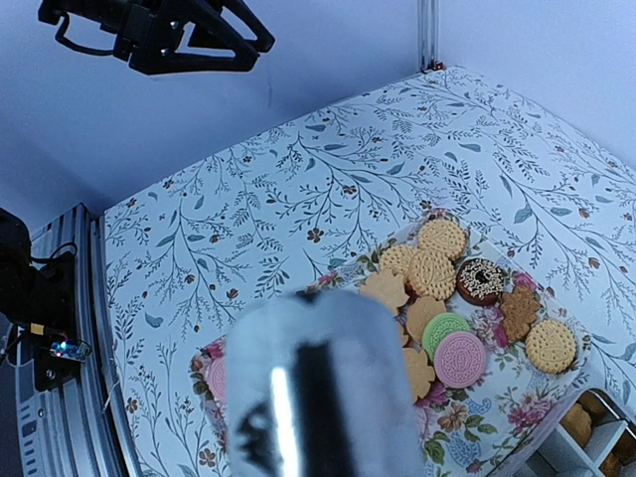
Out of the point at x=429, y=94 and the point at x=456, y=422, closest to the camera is the point at x=456, y=422.
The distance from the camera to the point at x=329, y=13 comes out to 48.6cm.
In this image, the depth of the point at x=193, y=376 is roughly 25.4cm.
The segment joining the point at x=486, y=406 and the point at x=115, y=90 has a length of 58.1cm.
